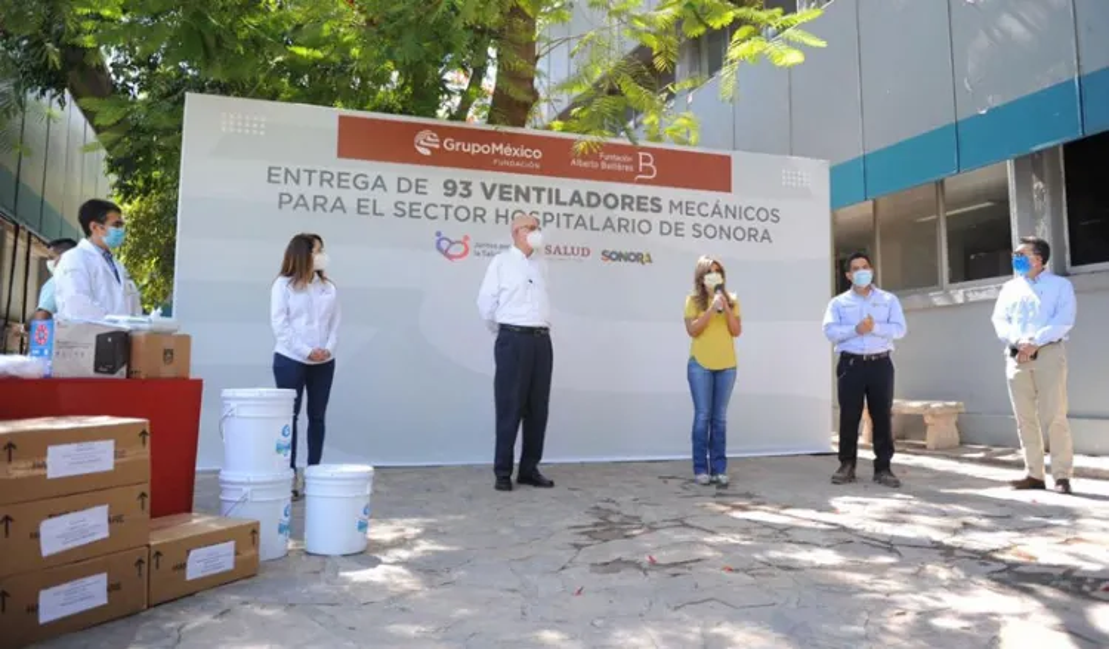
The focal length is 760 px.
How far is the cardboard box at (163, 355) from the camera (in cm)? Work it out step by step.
Opposite edges: (129, 355), (191, 355)
Actual size ≈ 28.1 cm
Size in the image = 191 − 129 = 62 px
Distance from the camera = focal length × actual size ÷ size in the image = 760 × 28.1 ÷ 62 = 344.5 cm
